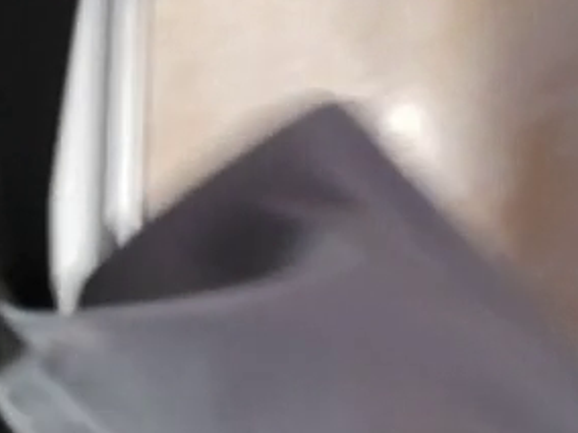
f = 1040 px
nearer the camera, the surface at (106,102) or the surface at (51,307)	surface at (51,307)
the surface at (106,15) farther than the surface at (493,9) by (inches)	2.6
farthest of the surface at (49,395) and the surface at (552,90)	surface at (552,90)
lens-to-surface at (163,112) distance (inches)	13.3
